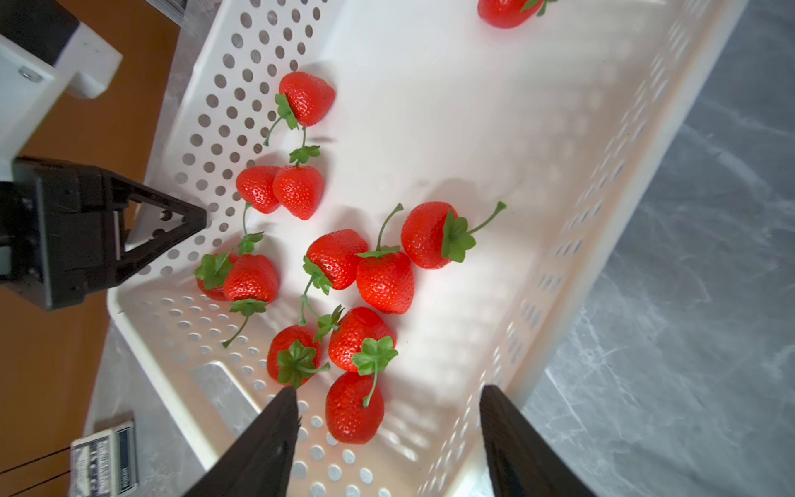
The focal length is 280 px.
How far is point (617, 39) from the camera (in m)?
0.161
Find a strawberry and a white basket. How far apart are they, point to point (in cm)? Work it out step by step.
Strawberry: pixel (294, 354), depth ≈ 19.1 cm
White basket: pixel (536, 116), depth ≈ 17.5 cm
Difference across the image ≈ 21.5 cm
Depth difference = 19.1 − 17.5 = 1.6 cm
Total distance = √(difference across the image² + depth difference²) = √(21.5² + 1.6²) = 21.6 cm
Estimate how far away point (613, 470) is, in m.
0.143
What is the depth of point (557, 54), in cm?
17.2
